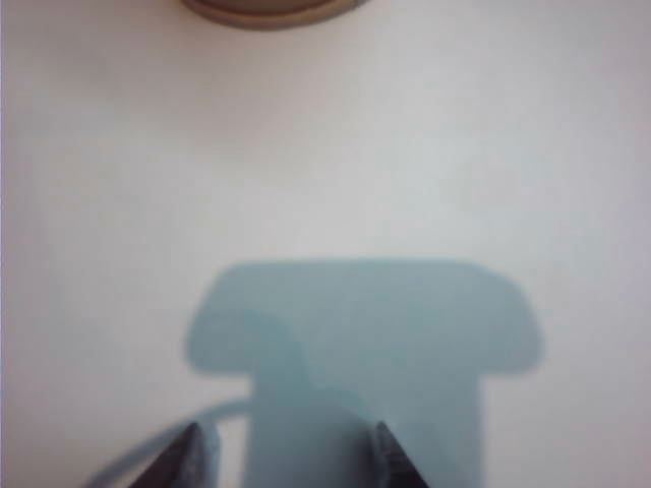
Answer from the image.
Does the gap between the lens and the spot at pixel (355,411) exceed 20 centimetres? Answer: No
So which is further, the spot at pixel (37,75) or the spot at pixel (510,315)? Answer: The spot at pixel (37,75)
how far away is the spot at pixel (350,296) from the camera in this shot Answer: ~11.3 centimetres
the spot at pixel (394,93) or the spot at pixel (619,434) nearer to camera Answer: The spot at pixel (619,434)
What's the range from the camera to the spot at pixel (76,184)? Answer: ~12.3 centimetres
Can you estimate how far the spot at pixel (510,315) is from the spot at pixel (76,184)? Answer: ~11.5 centimetres
